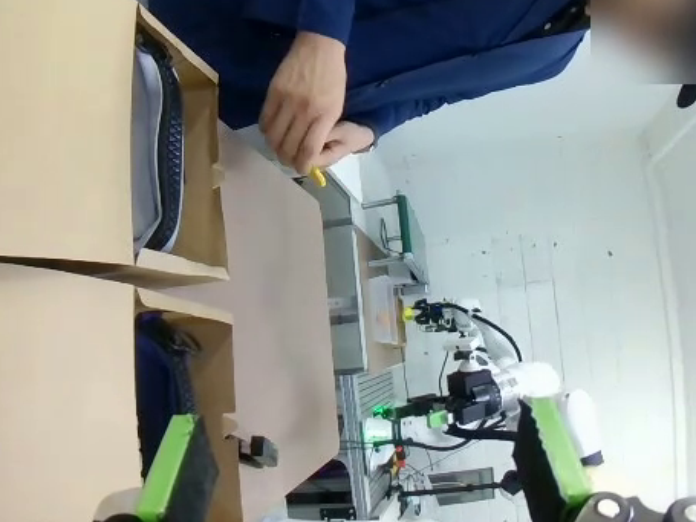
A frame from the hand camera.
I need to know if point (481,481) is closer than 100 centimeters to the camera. no
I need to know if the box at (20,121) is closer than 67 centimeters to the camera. yes
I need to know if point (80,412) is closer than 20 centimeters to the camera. no
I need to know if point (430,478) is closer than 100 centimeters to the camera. no
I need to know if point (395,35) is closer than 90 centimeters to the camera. yes
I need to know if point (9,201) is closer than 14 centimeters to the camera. no
